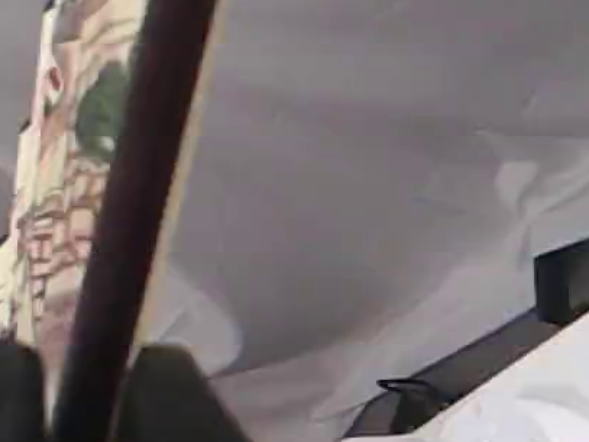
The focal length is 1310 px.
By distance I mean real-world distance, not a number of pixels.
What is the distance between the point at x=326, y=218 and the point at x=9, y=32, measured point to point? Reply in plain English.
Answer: The point at x=9, y=32 lies at a distance from the point at x=326, y=218 of about 0.60 metres.
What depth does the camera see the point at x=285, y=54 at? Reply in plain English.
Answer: The camera depth at the point at x=285, y=54 is 1.70 metres.
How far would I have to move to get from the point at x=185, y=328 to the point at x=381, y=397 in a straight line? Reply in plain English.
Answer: In the real scene, the point at x=185, y=328 and the point at x=381, y=397 are separated by 0.39 metres, point to point.
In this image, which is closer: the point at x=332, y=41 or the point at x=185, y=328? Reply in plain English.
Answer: Looking at the point at x=332, y=41 and the point at x=185, y=328, the camera sits closer to the point at x=332, y=41.
